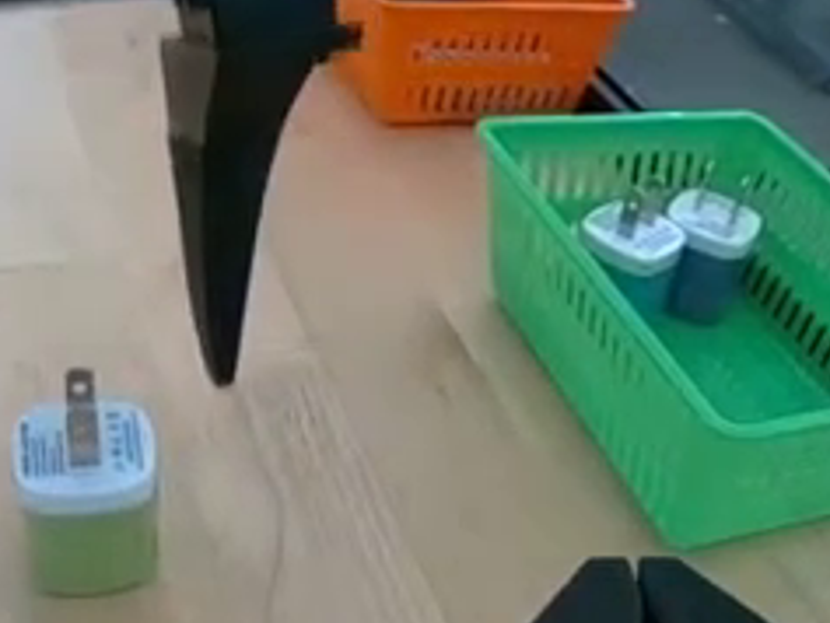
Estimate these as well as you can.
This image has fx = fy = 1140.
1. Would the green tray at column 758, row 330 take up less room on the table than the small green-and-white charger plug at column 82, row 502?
no
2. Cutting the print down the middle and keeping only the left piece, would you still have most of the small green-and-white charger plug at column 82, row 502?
yes
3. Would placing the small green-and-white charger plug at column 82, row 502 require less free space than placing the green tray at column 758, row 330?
yes
